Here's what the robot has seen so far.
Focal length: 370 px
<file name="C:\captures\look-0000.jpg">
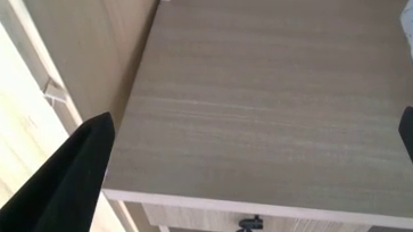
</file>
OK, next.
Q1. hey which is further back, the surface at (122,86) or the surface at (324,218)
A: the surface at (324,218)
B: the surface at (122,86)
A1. B: the surface at (122,86)

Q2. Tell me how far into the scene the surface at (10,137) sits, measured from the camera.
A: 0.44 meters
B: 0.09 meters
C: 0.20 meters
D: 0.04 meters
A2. A: 0.44 meters

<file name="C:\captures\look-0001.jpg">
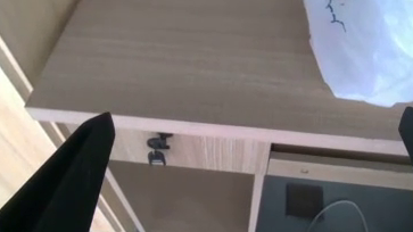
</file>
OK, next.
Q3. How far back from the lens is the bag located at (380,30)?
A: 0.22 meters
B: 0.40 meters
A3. B: 0.40 meters

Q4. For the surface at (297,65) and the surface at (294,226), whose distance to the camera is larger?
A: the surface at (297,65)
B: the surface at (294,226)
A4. B: the surface at (294,226)

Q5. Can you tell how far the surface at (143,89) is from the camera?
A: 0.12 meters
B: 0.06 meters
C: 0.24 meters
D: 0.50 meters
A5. D: 0.50 meters

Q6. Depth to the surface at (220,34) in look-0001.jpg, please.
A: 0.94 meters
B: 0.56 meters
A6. B: 0.56 meters

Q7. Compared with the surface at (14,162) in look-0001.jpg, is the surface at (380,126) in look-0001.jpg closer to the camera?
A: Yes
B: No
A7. A: Yes

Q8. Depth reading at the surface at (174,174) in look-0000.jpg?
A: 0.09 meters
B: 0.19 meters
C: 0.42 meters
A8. C: 0.42 meters

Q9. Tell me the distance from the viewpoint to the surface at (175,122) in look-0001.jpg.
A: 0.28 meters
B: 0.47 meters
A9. B: 0.47 meters

